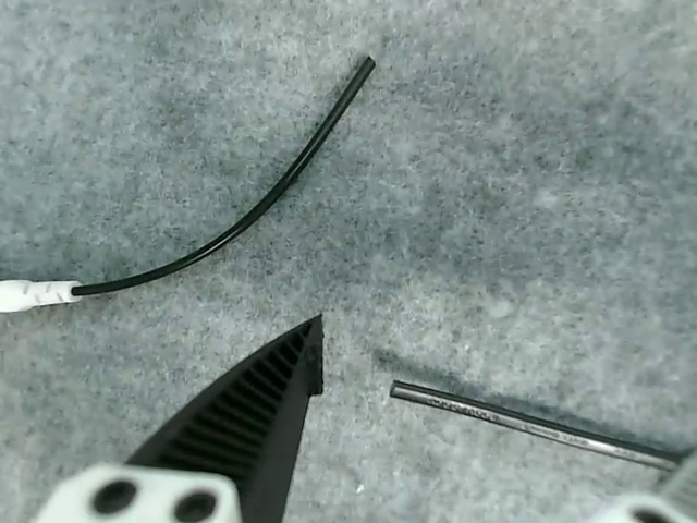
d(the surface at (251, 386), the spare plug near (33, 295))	10 centimeters
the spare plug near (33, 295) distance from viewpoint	16 centimeters
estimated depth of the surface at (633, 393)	14 centimeters
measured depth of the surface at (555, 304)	14 centimeters
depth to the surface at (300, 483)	16 centimeters
